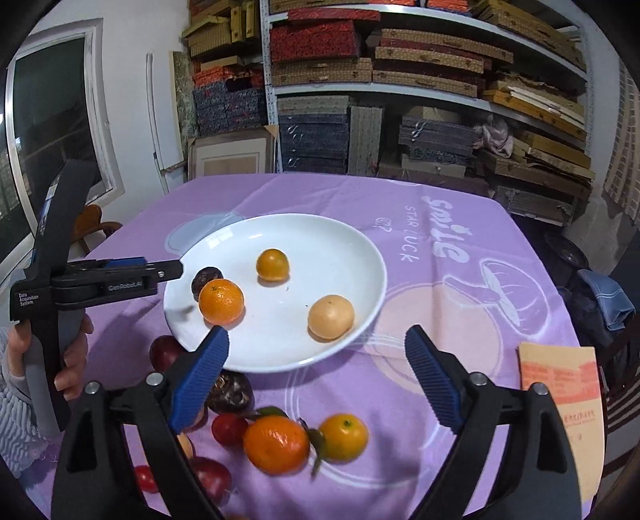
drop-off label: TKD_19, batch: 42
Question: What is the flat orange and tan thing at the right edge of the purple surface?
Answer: It looks like a paper packet or leaflet with printing on it.

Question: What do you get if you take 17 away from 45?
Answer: 45 minus 17 is 28.

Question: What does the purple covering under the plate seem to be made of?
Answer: Fabric or thin plastic

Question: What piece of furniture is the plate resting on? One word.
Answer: Table

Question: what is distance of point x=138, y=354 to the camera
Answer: Around 213 millimetres.

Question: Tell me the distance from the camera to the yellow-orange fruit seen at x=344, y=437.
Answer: That's 130 millimetres.

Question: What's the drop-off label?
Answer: The drop-off label is TKD_19.

